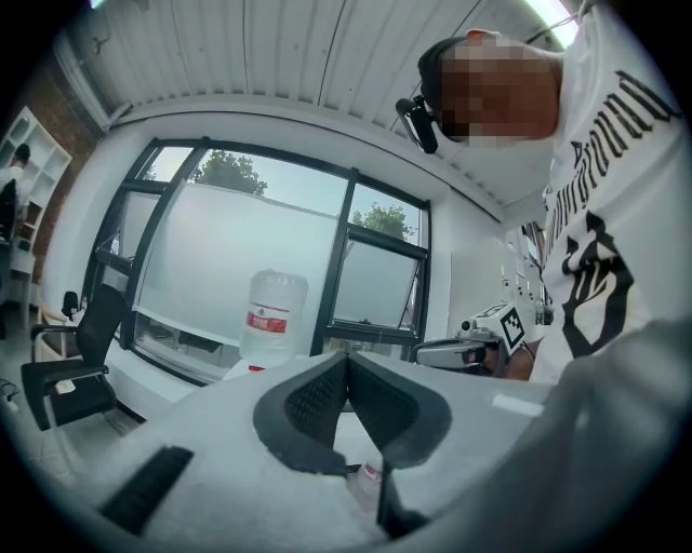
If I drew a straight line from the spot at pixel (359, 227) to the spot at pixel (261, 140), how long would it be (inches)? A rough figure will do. 52 inches
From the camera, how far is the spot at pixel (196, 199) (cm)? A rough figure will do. 113 centimeters
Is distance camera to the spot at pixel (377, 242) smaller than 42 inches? no
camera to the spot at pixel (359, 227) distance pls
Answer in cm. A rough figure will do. 138 centimeters
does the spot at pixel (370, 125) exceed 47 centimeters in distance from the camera yes
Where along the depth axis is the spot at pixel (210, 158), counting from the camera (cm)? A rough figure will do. 124 centimeters
